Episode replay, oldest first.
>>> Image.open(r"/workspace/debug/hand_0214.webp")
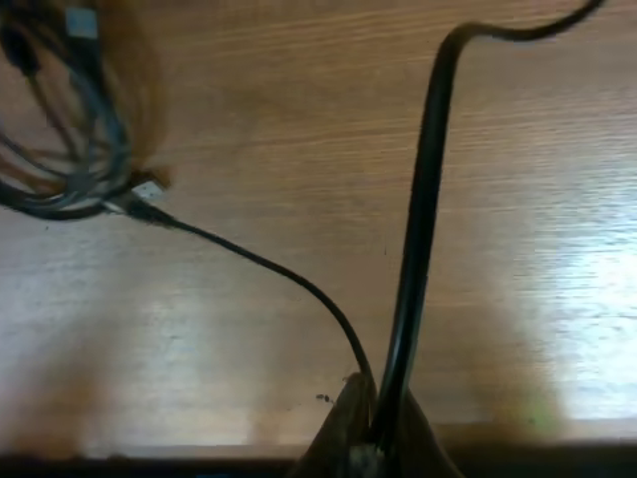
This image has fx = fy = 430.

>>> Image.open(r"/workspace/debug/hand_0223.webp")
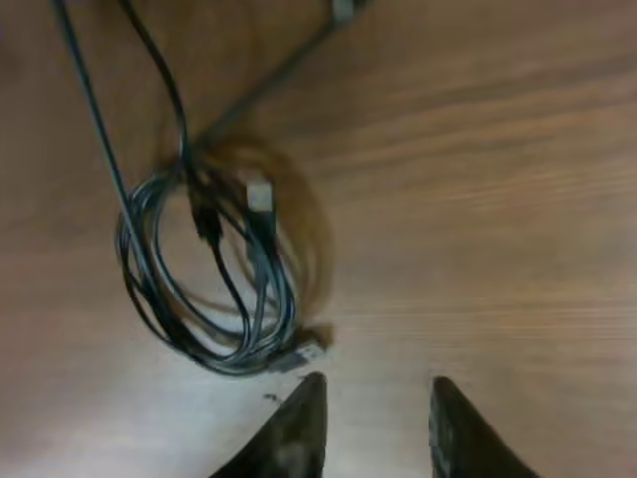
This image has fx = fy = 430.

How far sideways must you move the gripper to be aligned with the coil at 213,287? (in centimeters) 9.8 centimetres to the left.
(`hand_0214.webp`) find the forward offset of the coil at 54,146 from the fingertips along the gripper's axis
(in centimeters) Around 16.8 centimetres.
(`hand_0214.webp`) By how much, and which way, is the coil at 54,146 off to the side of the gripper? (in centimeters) 18.7 centimetres to the left.
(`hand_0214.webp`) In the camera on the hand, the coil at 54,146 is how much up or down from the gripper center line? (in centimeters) 1.8 centimetres up.
